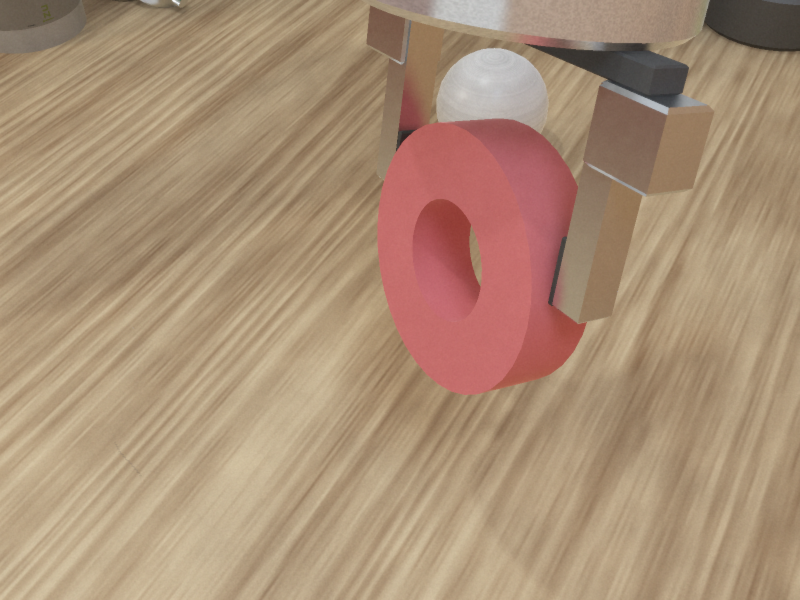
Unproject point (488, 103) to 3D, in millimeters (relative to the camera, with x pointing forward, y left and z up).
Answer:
(430, -41, 91)

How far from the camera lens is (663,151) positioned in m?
0.177

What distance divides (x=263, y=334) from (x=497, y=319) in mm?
183

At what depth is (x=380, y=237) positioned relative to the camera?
0.266 meters

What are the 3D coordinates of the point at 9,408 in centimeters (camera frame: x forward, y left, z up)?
(36.1, 15.2, -4.2)

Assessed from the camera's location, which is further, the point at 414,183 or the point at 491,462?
the point at 491,462

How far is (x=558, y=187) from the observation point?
217mm

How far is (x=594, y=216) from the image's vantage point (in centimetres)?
19.5

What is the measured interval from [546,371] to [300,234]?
22.0 centimetres

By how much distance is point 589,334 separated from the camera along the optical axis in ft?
1.258

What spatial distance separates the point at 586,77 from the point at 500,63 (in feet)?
0.362

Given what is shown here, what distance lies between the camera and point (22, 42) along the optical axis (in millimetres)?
553

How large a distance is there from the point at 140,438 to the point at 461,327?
0.166 metres

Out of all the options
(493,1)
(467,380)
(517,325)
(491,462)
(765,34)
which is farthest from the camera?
(765,34)

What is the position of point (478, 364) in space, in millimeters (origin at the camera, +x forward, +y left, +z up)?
(233, -20, -16)

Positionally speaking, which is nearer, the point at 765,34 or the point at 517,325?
the point at 517,325

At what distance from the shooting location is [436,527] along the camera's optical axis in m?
0.320

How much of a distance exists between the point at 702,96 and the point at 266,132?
23.9cm

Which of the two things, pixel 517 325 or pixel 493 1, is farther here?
pixel 517 325

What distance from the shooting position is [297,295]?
1.324 ft

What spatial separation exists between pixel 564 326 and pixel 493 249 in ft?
0.082

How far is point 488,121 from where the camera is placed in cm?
23.3

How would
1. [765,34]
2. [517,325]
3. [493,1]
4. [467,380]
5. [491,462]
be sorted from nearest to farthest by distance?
[493,1] < [517,325] < [467,380] < [491,462] < [765,34]
